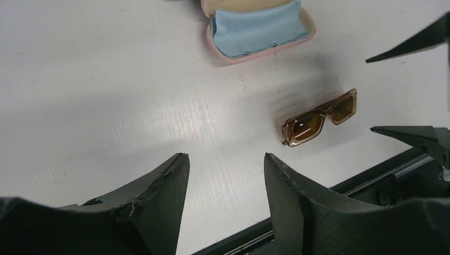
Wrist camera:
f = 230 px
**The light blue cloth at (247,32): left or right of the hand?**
right

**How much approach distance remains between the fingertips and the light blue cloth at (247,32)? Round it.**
0.21 meters

